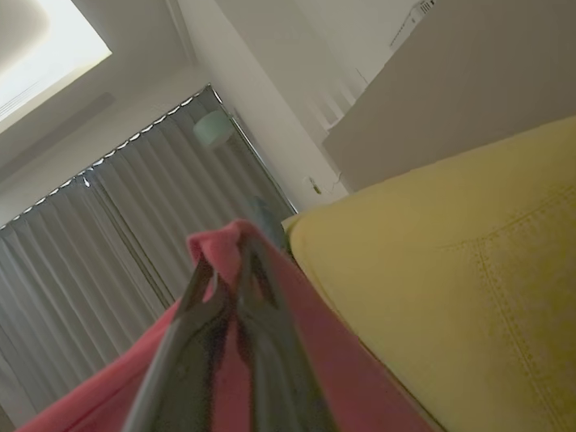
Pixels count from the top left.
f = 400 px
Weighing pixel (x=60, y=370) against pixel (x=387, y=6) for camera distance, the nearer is pixel (x=387, y=6).
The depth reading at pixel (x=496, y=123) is 2.3 feet.
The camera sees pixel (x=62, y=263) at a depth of 11.3 feet.
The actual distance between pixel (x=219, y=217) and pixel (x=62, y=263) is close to 5.0 feet.
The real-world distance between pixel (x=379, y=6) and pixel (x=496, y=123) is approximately 2.4 feet.
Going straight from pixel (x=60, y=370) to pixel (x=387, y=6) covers 12.4 feet.
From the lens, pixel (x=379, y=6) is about 4.0 feet away.
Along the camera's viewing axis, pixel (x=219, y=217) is 11.5 feet out.
